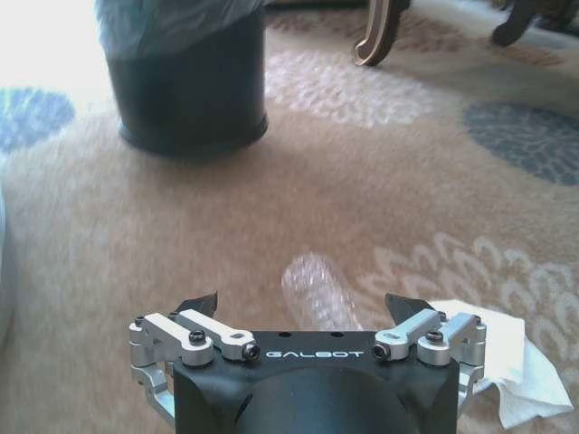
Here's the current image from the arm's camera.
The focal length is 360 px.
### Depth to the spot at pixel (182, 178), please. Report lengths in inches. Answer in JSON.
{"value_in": 20.0}

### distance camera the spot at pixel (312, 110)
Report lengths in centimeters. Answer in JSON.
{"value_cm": 72.2}

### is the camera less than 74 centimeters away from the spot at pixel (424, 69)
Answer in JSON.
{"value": false}

